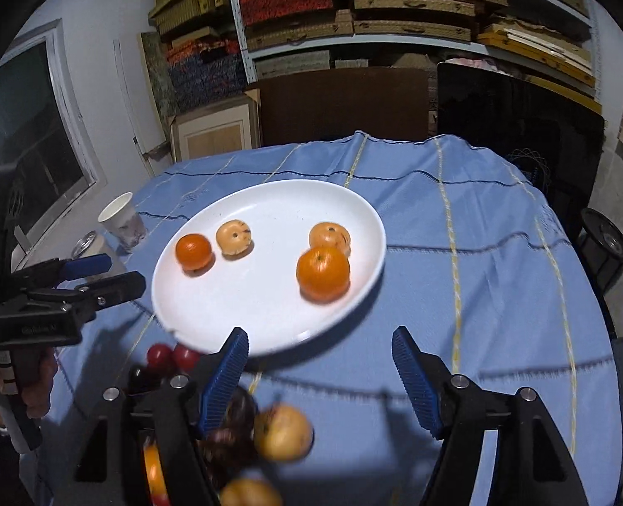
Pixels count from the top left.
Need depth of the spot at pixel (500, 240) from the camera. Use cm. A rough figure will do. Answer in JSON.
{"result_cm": 24}
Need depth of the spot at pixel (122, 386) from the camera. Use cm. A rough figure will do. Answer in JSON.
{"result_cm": 19}
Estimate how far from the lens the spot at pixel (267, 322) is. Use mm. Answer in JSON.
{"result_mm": 220}
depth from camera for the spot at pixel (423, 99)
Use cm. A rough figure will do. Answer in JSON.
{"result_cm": 92}
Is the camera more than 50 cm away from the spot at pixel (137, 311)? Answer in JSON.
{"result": false}
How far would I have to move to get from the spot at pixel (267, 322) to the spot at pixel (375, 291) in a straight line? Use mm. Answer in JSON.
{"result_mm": 104}
